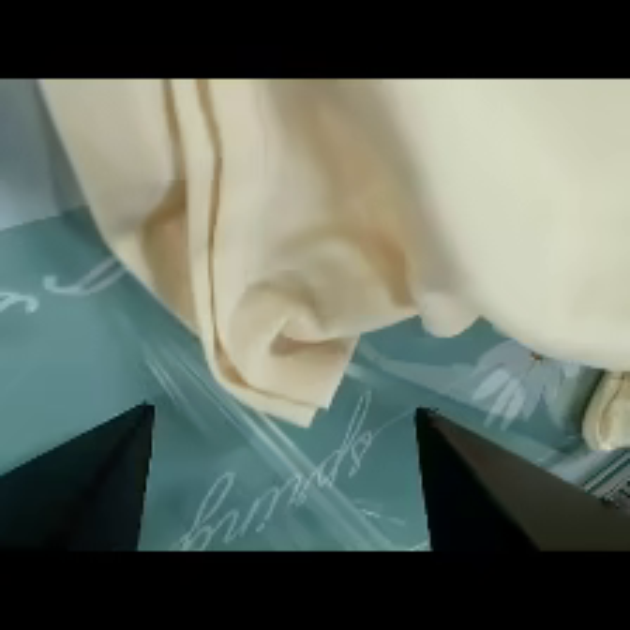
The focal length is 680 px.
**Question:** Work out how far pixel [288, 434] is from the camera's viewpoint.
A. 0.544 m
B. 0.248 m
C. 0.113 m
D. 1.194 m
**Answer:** B

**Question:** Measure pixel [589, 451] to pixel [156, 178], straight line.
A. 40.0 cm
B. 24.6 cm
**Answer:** A

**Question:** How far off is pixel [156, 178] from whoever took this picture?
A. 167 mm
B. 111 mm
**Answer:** A

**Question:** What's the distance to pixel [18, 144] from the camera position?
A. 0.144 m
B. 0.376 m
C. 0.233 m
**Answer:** A

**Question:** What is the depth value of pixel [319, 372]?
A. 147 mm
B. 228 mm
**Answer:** B

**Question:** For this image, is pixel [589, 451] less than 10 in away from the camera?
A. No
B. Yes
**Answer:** A

